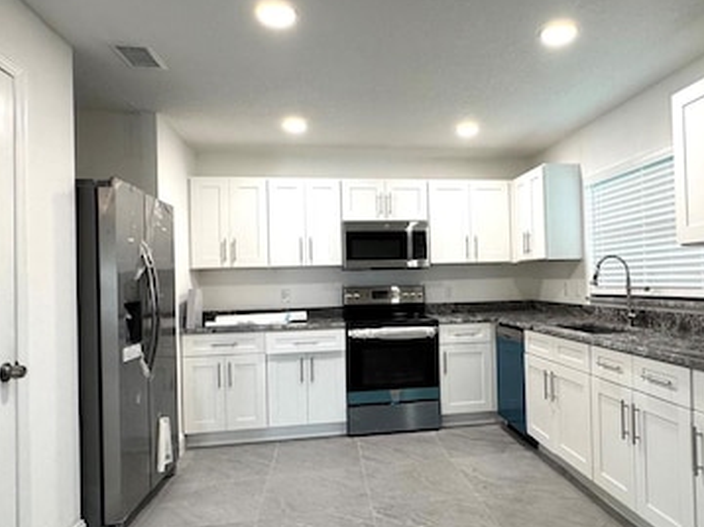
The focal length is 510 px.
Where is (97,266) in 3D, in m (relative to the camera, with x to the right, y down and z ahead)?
(-1.20, 0.02, 2.68)

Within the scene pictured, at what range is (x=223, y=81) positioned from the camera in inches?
125

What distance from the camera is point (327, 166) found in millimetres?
4853

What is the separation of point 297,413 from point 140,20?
110 inches

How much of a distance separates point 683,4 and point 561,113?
153cm

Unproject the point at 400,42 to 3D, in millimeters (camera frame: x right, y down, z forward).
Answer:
(257, -1096, 2564)

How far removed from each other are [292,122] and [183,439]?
2479 millimetres

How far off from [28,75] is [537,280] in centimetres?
412

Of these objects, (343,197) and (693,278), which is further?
(343,197)

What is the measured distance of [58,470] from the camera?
2.45 meters

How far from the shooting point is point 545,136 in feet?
13.9

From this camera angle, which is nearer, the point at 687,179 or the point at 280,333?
the point at 687,179

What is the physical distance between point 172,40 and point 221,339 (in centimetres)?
215

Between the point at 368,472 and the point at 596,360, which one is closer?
the point at 596,360

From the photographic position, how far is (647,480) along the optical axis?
2.10 m

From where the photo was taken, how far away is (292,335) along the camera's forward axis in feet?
13.4

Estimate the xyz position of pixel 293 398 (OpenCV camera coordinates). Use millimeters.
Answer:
(-416, 1044, 4063)

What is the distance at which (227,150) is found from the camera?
15.7 ft

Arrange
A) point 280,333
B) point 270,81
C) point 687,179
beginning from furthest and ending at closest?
1. point 280,333
2. point 270,81
3. point 687,179

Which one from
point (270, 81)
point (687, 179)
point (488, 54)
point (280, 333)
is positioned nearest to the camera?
point (687, 179)

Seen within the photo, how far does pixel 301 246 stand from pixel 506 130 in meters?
1.96

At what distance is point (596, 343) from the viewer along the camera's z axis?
2.56m

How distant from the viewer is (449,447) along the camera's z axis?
3.68 m
